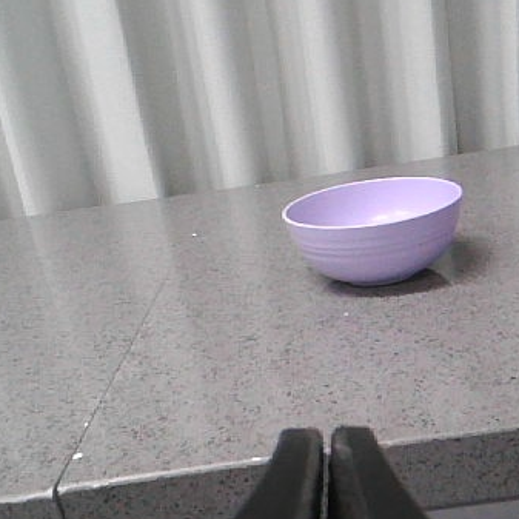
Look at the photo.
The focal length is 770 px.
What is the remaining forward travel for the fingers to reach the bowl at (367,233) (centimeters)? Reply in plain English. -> The approach-axis offset between the TCP and the bowl at (367,233) is 39.6 cm.
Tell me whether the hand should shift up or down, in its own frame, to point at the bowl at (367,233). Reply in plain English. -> In the gripper's frame, pointing straight at the bowl at (367,233) requires the gripper to move down.
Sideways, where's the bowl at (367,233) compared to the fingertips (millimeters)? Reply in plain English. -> The left-right offset of the bowl at (367,233) with respect to the end effector is 30 mm right.
